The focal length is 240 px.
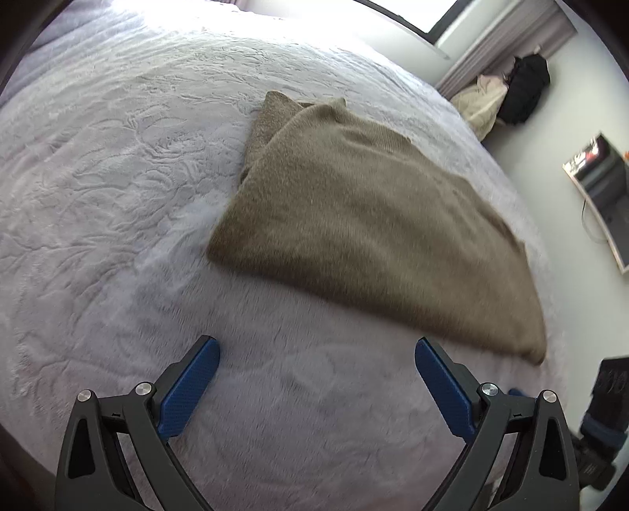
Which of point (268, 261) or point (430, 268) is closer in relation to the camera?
point (268, 261)

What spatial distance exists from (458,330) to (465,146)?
591mm

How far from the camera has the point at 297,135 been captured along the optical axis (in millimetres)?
178

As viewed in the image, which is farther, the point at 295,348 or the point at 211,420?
the point at 295,348

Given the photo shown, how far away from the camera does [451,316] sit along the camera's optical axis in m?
0.173

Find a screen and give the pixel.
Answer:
(602, 193)

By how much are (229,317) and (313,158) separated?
129 millimetres

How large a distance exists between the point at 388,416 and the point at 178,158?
234 millimetres

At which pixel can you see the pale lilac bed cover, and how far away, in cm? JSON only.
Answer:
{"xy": [118, 197], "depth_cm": 11.8}

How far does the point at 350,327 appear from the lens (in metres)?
0.144

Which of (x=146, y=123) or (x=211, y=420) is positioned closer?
(x=211, y=420)

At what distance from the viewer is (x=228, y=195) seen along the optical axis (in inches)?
6.17

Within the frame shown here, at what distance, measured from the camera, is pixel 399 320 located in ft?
0.520

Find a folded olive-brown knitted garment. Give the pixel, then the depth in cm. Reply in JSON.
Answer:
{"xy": [366, 220], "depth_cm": 17.1}

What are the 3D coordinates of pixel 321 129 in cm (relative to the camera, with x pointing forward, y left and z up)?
(20.7, -0.5, 13.5)

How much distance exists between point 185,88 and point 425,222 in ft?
1.025

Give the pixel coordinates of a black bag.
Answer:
[525,89]

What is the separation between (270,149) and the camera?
15.5cm

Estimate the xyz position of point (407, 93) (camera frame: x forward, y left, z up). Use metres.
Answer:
(0.611, -0.299, 0.581)

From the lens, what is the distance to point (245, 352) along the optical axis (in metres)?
0.114

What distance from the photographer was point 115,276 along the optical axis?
3.90 inches
